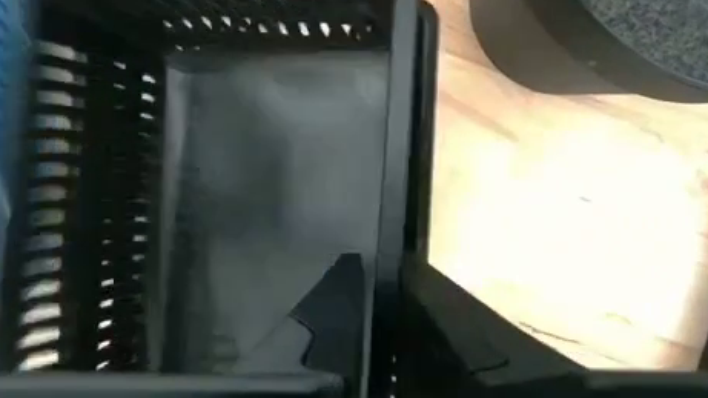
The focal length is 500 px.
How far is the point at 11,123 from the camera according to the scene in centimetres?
14.5

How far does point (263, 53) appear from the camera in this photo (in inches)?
6.77

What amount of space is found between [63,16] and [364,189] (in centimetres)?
10.8

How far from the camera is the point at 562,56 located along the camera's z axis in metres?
0.156

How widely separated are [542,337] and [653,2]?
0.149 m

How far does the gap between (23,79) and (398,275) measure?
13.2 cm

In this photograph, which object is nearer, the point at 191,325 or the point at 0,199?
the point at 0,199

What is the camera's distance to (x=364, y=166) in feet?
0.534

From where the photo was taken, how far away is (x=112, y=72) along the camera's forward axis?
16.5 centimetres

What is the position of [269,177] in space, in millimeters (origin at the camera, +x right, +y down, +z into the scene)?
(-30, -8, 174)

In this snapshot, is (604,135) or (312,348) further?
(604,135)

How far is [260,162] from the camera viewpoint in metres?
0.176

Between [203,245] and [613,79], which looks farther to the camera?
[203,245]

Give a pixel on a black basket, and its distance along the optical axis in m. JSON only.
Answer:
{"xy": [215, 172], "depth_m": 0.181}

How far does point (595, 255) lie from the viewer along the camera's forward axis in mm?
233

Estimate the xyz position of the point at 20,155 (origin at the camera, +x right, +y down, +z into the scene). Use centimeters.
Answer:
(-10.2, -1.3, 14.5)

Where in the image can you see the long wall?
(387, 140)

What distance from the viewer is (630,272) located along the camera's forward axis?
0.235 meters

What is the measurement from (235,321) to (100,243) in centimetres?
5.4
